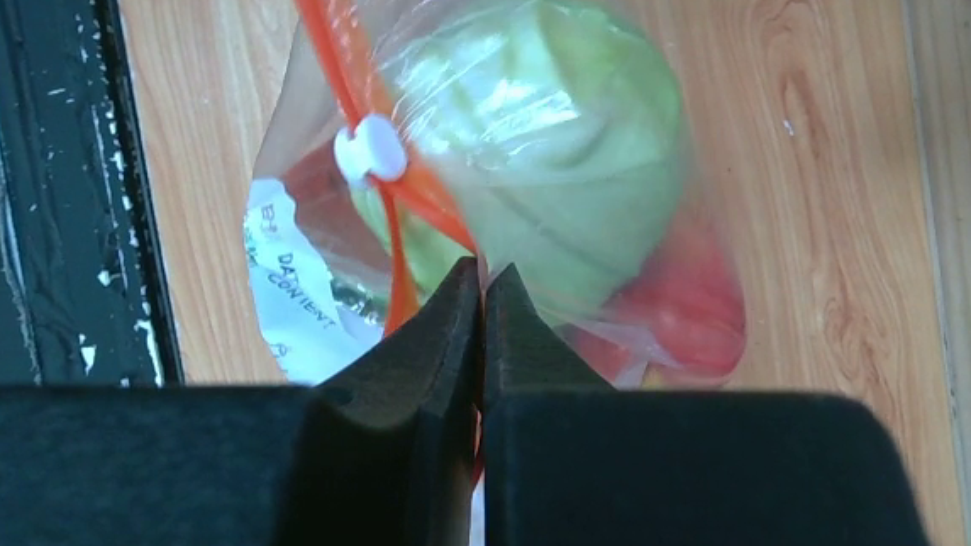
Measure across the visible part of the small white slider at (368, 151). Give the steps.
Physical size: about 1.3 cm
Endpoints: (357, 128), (383, 180)
Apparent size = sqrt((383 - 357)^2 + (180 - 128)^2) = 58 px
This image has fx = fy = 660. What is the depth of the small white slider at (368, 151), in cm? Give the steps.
Depth = focal length * physical size / apparent size = 660 * 1.3 / 58 = 14.8 cm
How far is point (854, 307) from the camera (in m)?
0.364
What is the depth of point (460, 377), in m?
0.086
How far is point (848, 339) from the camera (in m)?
0.364
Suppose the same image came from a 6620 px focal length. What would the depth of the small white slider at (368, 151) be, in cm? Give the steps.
Depth = focal length * physical size / apparent size = 6620 * 1.3 / 58 = 148.4 cm
